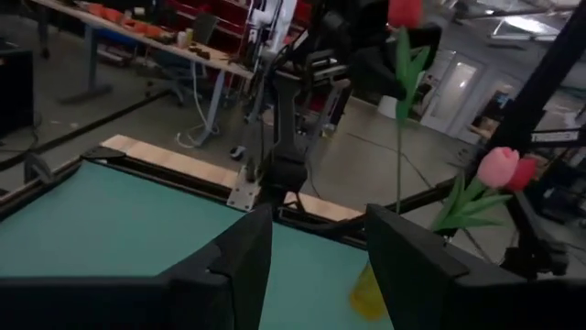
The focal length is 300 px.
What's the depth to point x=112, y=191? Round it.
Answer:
53cm.
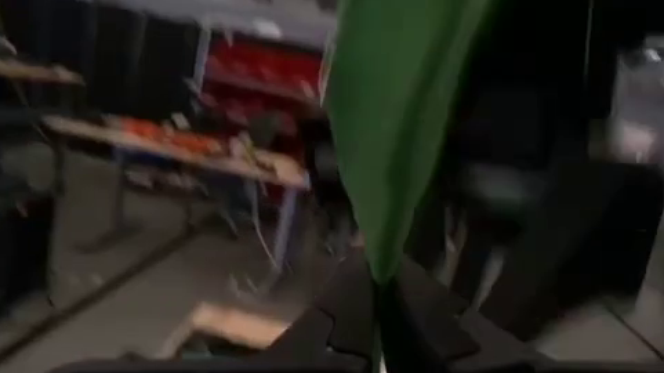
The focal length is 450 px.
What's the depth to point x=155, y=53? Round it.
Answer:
434cm.
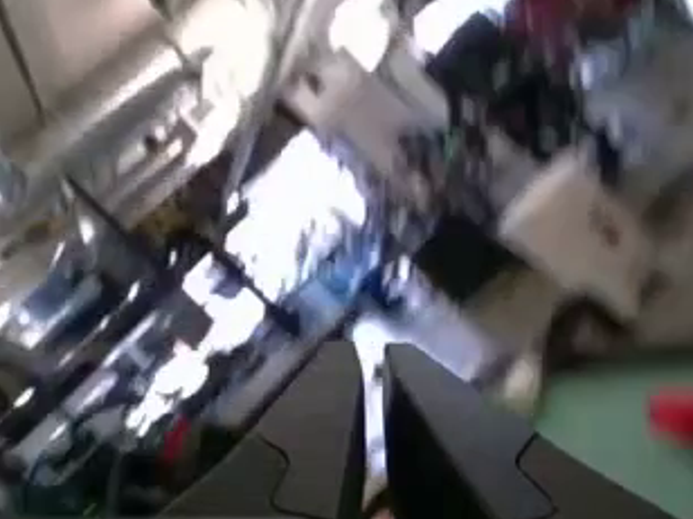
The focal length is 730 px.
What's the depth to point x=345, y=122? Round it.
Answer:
485cm.
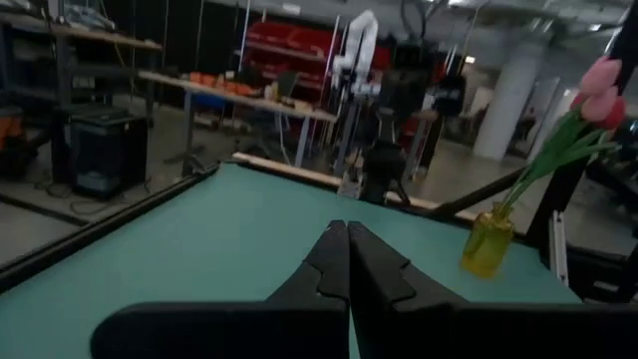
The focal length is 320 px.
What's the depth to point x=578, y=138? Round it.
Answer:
49cm.
